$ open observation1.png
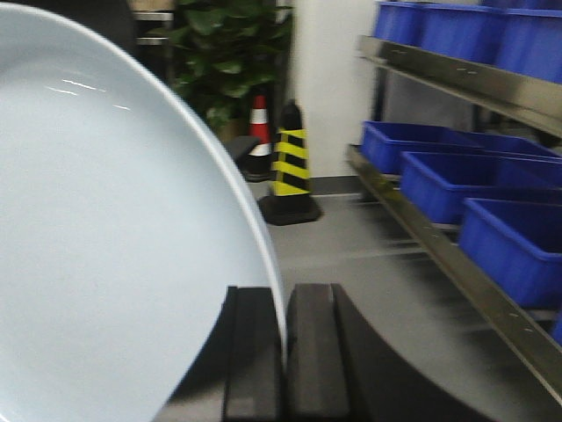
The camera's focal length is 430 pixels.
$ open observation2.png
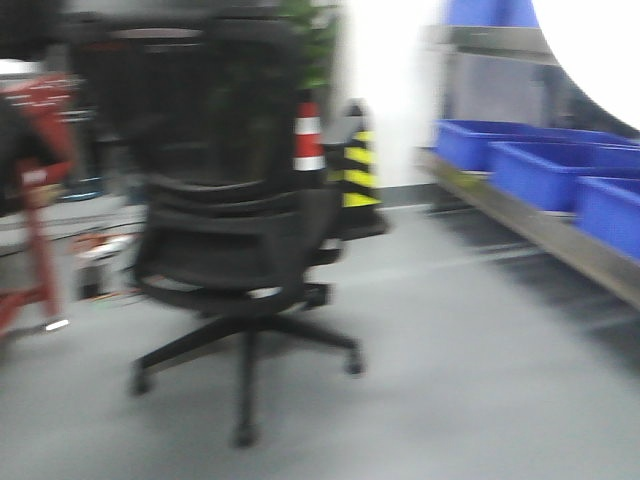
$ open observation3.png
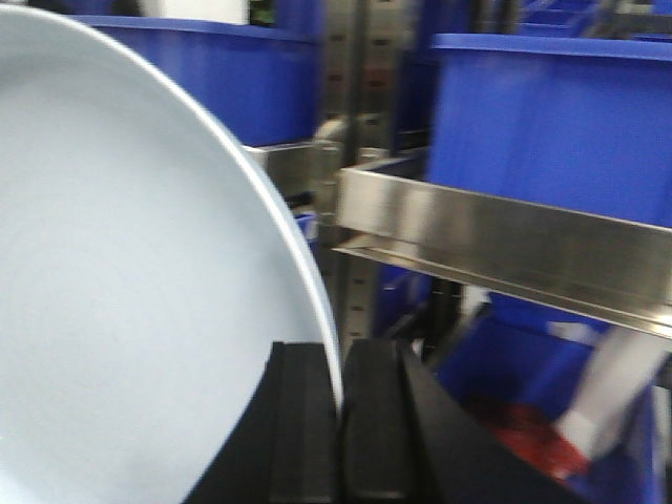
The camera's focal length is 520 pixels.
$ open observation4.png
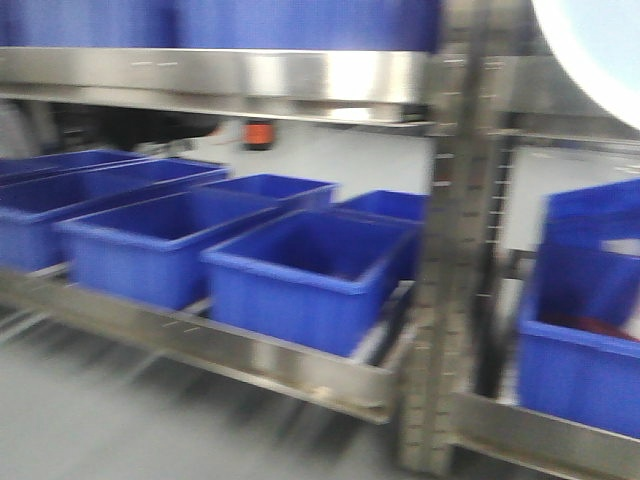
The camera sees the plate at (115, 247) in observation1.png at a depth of 14.4 cm.
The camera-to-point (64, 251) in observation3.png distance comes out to 15.1 cm.
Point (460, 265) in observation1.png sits 144.0 cm from the camera.
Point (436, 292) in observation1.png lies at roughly 174.1 cm from the camera.
